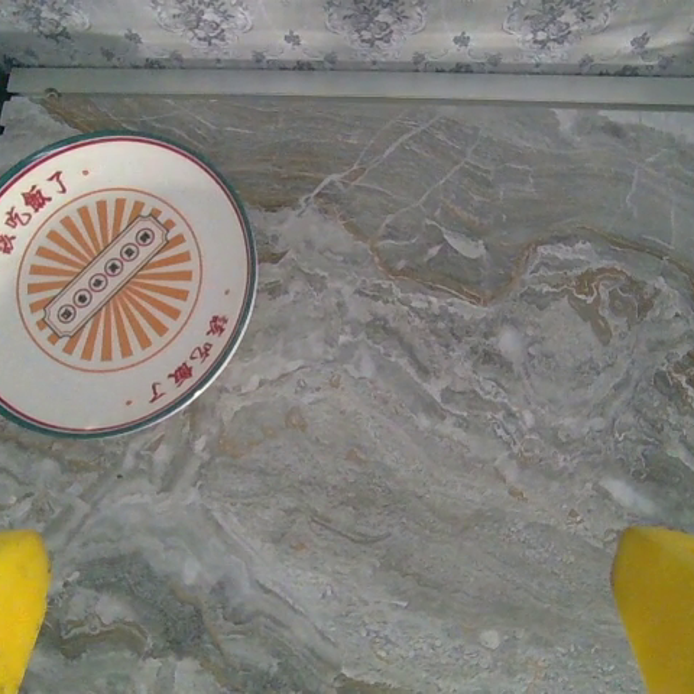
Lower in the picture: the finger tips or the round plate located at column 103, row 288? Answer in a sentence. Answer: In the picture, the finger tips appear lower than the round plate located at column 103, row 288.
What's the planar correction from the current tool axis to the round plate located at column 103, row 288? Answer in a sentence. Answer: Shift 146 mm left and 52 mm down.
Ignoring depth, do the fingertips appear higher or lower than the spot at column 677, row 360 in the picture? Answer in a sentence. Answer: The fingertips are lower in the picture.
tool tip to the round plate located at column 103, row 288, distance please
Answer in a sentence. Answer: The gap is 319 mm.
